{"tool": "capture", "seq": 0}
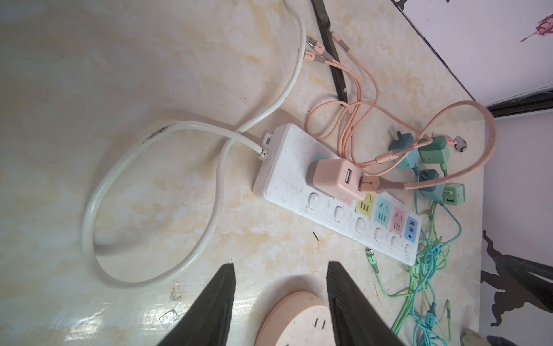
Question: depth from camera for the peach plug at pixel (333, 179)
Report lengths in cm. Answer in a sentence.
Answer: From the viewpoint of this photo, the peach plug at pixel (333, 179) is 16.9 centimeters away.

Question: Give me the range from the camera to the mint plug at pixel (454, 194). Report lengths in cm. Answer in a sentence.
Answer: From the viewpoint of this photo, the mint plug at pixel (454, 194) is 43.5 centimeters away.

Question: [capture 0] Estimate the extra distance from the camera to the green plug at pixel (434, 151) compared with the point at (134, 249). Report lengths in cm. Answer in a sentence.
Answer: Behind the point at (134, 249), at a greater camera distance, sits the green plug at pixel (434, 151), by 22.0 centimeters.

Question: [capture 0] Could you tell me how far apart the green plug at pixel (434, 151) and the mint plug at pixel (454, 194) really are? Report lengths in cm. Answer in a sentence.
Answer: The estimated distance from the mint plug at pixel (454, 194) to the green plug at pixel (434, 151) is 14.5 centimeters.

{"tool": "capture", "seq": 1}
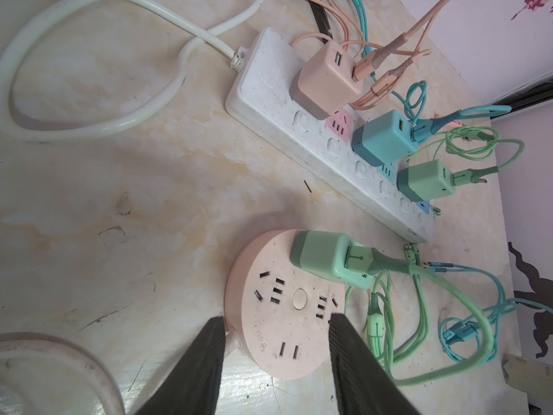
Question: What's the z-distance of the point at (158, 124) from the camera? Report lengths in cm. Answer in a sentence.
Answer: The distance from the camera to the point at (158, 124) comes out to 16.4 centimeters.

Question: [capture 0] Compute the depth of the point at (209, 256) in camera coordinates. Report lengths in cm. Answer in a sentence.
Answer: The distance from the camera to the point at (209, 256) is 18.0 centimeters.

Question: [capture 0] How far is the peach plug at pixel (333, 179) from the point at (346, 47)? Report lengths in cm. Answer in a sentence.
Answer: Measured point to point, the peach plug at pixel (333, 179) and the point at (346, 47) are 19.9 centimeters apart.

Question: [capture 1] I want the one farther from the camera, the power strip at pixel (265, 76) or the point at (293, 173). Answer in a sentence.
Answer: As for the power strip at pixel (265, 76) and the point at (293, 173), the farther away is the point at (293, 173).

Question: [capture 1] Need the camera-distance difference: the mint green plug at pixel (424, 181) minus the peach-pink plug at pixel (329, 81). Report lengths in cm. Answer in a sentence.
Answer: Along the optical axis, the mint green plug at pixel (424, 181) is offset behind the peach-pink plug at pixel (329, 81) by 8.1 centimeters.

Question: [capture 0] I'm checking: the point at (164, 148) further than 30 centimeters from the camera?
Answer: no

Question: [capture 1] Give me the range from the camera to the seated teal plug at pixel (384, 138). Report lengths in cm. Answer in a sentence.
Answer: The picture puts the seated teal plug at pixel (384, 138) at a depth of 21.1 centimeters.

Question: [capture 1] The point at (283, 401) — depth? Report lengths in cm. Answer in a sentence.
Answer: The depth at the point at (283, 401) is 19.5 centimeters.

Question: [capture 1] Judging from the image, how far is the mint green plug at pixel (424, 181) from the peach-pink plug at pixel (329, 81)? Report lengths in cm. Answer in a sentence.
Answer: The actual distance between the mint green plug at pixel (424, 181) and the peach-pink plug at pixel (329, 81) is close to 15.9 centimeters.

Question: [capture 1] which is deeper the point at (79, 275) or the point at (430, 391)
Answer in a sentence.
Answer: Out of the point at (79, 275) and the point at (430, 391), the one further from the camera is the point at (430, 391).

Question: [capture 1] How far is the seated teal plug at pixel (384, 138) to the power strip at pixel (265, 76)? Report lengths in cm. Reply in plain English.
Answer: Straight-line distance, the seated teal plug at pixel (384, 138) to the power strip at pixel (265, 76): 11.7 centimeters.

